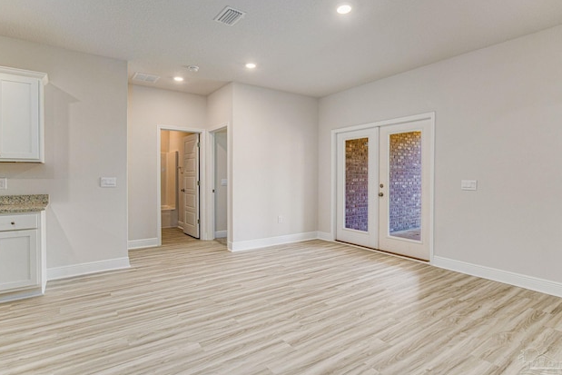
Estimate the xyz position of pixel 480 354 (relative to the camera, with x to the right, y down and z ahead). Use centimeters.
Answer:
(140, 117, 215)

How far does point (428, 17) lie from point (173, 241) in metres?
5.25

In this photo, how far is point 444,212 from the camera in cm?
415

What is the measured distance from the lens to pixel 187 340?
7.57 ft

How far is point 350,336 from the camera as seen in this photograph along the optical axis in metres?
2.38

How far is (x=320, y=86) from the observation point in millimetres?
5357

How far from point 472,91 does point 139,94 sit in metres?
5.13

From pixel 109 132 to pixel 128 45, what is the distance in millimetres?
1133

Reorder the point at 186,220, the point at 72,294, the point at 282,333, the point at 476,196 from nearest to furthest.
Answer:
the point at 282,333 → the point at 72,294 → the point at 476,196 → the point at 186,220

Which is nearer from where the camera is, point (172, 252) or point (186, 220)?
point (172, 252)

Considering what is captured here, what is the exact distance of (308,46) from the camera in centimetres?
370

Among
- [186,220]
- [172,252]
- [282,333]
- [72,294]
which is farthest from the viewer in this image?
[186,220]

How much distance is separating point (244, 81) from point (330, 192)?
259 cm

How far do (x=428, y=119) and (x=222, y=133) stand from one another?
3.75 metres

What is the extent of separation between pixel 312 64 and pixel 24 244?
4030 millimetres

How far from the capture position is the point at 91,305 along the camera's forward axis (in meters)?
2.92

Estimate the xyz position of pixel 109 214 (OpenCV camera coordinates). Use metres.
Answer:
(-2.28, 0.36, 4.01)

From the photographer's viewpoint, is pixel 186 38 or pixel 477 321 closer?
pixel 477 321

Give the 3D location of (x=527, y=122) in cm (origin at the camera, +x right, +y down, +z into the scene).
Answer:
(274, -73, 340)

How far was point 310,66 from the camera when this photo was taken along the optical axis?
14.4ft

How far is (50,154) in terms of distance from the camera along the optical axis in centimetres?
362

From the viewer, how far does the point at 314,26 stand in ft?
10.5

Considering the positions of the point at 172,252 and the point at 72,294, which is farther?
the point at 172,252
